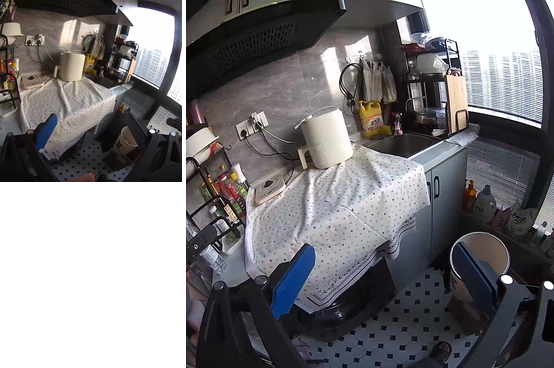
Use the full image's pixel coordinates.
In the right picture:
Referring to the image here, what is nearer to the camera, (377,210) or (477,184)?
(377,210)

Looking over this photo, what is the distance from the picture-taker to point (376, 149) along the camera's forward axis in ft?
3.375

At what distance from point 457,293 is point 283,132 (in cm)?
115.1

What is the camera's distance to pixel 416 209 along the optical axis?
69.0cm

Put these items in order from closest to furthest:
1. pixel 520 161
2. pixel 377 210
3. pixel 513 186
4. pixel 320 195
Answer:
pixel 377 210, pixel 320 195, pixel 520 161, pixel 513 186

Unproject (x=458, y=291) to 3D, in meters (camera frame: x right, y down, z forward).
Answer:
(0.340, 0.420, 0.524)

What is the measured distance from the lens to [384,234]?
24.11 inches

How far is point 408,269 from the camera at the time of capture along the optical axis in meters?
0.959

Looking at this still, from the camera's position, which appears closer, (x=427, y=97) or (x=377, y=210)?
(x=377, y=210)

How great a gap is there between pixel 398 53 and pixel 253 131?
0.975 metres

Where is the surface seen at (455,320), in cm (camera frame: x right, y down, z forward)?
(53.8, 88.6, 77.1)

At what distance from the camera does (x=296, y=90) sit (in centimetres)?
80.0

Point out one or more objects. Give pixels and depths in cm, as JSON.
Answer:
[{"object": "bin", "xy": [487, 249], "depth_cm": 57.0}, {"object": "sink", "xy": [403, 143], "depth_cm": 104.3}]

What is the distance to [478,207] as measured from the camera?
97.8 centimetres

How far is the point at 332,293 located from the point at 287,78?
105.3 cm

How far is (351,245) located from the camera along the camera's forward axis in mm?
558

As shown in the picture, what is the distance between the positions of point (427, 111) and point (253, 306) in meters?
1.064

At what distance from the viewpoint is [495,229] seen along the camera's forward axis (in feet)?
2.883
